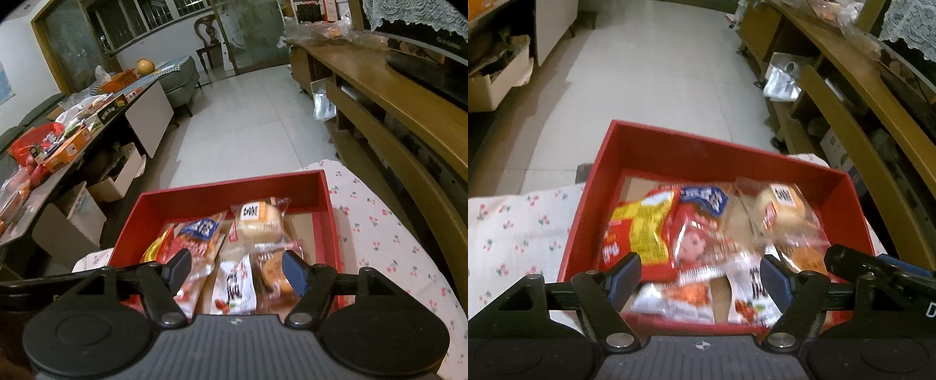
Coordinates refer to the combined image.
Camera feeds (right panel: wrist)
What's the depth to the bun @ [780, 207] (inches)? ~10.6 inches
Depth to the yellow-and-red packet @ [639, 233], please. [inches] ~8.6 inches
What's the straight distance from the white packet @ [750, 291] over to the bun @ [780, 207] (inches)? ~3.5 inches
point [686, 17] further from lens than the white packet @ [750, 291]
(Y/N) Y
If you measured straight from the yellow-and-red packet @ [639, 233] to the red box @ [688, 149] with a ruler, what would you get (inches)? ~4.4 inches
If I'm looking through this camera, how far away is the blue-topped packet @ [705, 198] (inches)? ~10.6 inches
